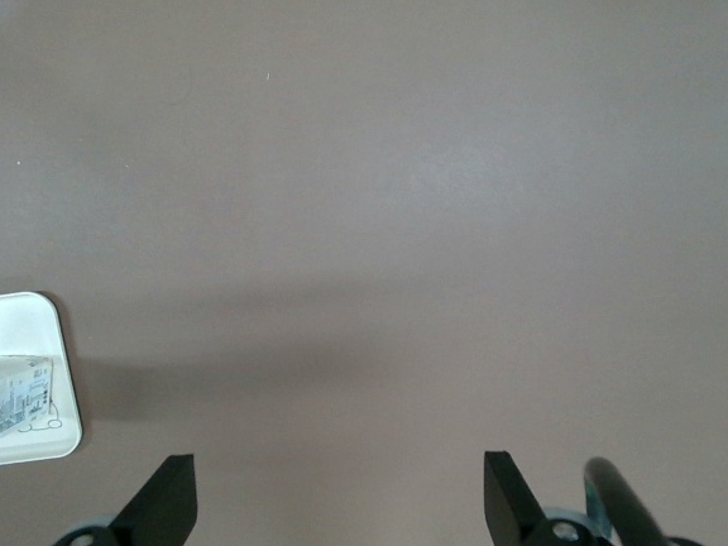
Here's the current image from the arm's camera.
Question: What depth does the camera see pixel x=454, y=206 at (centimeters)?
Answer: around 60 cm

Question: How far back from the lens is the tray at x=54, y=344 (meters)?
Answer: around 0.63 m

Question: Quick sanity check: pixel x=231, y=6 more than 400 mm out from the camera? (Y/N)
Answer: Y

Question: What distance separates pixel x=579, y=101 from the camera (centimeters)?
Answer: around 58 cm

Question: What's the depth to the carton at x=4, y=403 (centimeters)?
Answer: around 55 cm

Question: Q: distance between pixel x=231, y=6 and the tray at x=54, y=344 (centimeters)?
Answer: around 47 cm

